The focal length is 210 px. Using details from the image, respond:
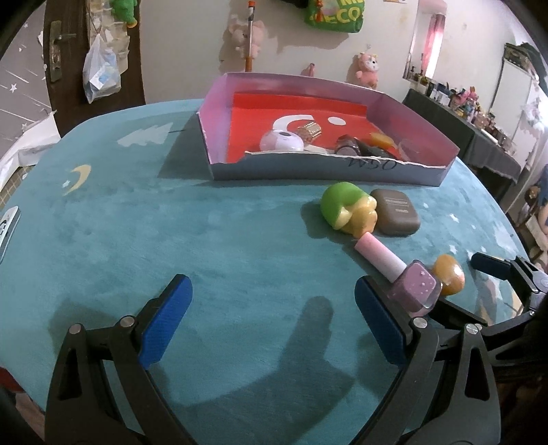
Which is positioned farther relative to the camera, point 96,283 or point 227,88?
point 227,88

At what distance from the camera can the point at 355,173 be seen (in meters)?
0.199

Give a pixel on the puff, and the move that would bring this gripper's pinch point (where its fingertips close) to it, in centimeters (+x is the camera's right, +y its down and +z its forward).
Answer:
(449,279), offset (14.2, 1.4, -1.1)

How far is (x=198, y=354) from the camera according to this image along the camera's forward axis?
96 mm

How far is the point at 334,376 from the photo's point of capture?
0.092m

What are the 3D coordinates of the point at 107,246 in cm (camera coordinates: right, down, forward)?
(-13.5, 2.3, 13.3)

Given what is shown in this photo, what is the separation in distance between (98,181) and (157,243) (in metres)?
0.142

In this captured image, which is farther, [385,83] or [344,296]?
[385,83]

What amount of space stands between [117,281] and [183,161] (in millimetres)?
147

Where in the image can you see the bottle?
(414, 291)

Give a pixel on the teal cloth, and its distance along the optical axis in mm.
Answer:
(171, 223), 157 mm

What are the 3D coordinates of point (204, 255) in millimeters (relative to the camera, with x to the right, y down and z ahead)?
(-47, 26, 141)

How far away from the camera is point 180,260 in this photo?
0.136 metres

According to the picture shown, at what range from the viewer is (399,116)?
30.2 centimetres

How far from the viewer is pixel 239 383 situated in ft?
0.286

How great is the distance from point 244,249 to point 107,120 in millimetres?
452

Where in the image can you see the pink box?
(219, 113)

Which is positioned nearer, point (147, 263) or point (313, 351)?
point (313, 351)

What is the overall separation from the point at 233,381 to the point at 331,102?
41.2 cm

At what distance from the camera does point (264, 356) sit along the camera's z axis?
0.328 feet

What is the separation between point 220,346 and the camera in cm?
10.1
